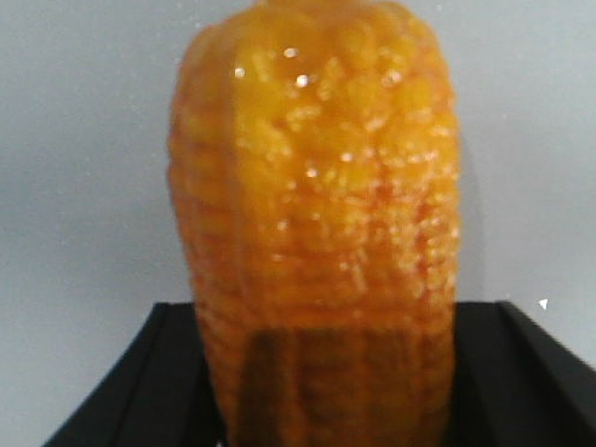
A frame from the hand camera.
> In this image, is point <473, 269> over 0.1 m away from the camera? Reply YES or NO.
YES
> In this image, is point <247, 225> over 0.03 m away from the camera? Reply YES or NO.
YES
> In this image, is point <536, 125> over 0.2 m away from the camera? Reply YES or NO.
NO
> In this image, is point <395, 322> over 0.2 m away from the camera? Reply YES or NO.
NO
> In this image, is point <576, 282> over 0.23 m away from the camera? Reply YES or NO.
NO
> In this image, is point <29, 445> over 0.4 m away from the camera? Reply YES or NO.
NO
